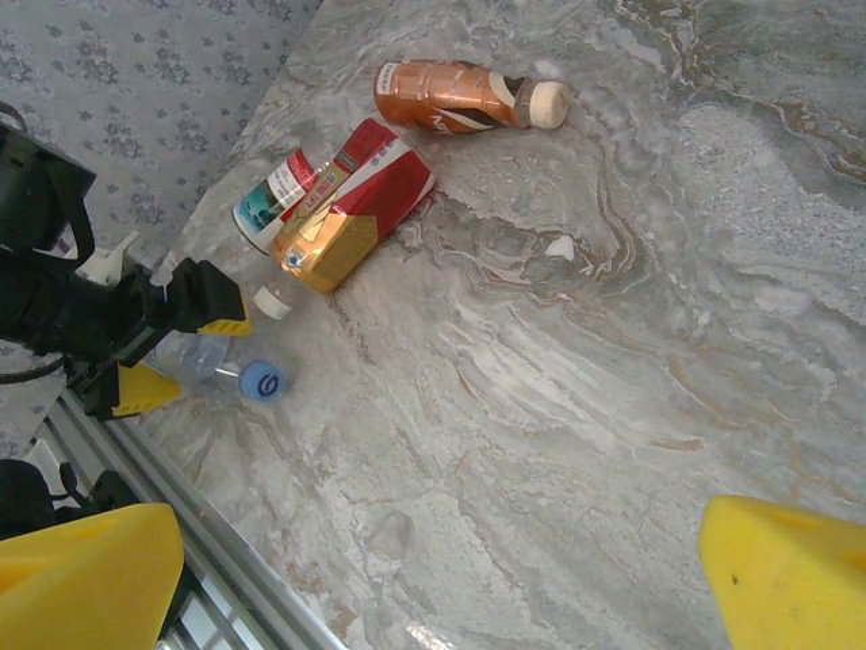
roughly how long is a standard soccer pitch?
About 105 metres

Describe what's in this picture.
A wrist view with yellow gripper tips shows a marbled surface holding a can, a red and gold package and some bottles, with a black robot arm at the left.

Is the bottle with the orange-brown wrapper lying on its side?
Yes, it's lying on its side.

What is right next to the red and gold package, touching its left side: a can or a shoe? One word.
Can

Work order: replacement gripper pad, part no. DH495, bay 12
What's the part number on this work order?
The part number is DH495.

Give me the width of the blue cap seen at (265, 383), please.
37 millimetres

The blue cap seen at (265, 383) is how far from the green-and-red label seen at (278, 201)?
158 millimetres

